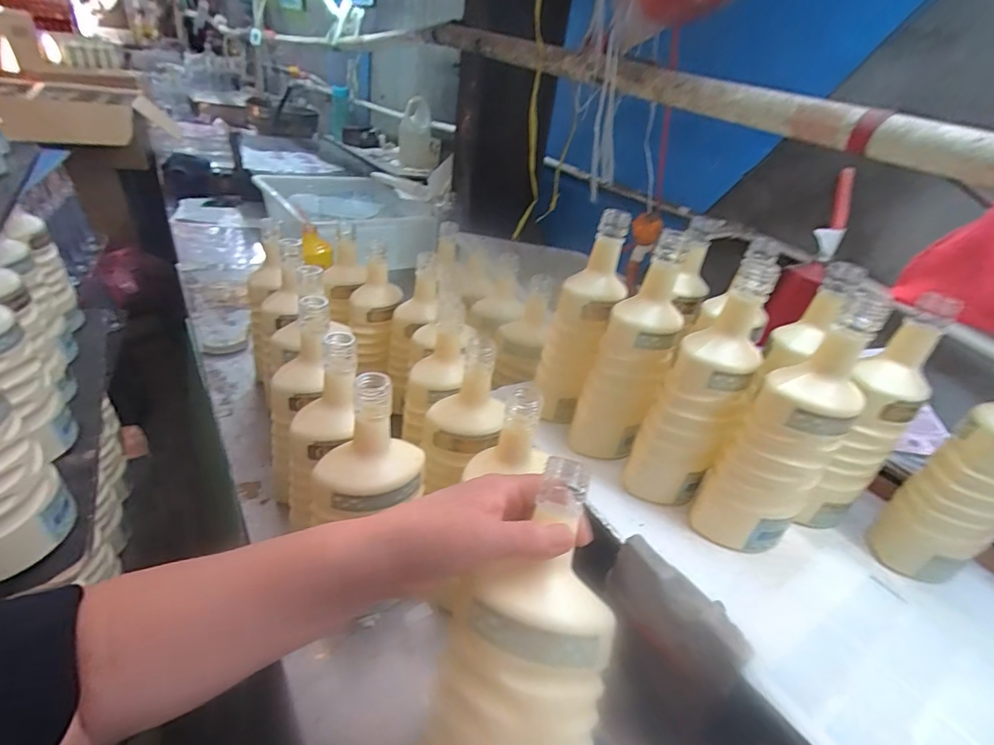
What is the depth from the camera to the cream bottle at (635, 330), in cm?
52.5
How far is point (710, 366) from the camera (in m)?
0.43
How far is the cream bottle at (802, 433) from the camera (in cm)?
43.0
